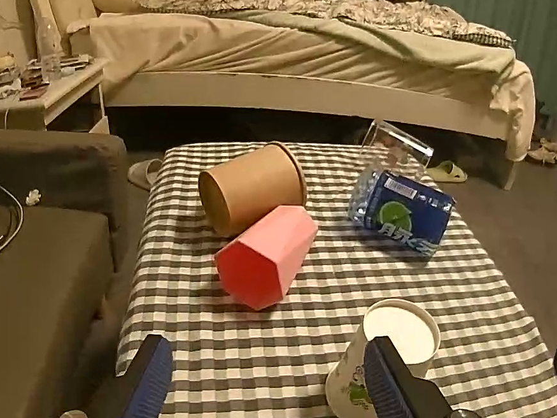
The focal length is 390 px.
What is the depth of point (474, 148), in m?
1.781
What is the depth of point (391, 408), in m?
0.087
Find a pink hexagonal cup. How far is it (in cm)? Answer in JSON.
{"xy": [258, 265], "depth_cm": 31.6}
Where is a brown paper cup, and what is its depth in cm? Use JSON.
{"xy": [244, 188], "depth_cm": 37.7}
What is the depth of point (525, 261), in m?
1.228
